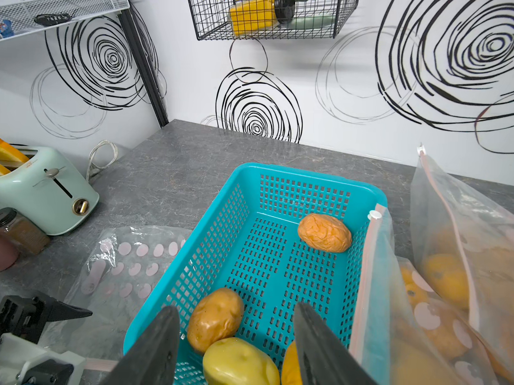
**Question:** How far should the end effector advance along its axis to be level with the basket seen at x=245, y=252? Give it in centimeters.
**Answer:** About 26.3 centimeters

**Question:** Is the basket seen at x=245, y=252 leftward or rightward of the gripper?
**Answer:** Right

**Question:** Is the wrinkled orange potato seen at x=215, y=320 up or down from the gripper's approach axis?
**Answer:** Down

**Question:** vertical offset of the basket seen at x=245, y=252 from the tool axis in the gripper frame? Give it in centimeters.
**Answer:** 19.7 centimeters down

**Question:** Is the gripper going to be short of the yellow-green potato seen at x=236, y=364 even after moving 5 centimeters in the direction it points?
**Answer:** Yep

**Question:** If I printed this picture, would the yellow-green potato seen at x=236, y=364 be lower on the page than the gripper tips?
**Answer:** Yep

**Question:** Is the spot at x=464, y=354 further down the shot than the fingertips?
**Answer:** Yep

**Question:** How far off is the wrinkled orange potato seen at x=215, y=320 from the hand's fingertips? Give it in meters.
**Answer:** About 0.231 meters

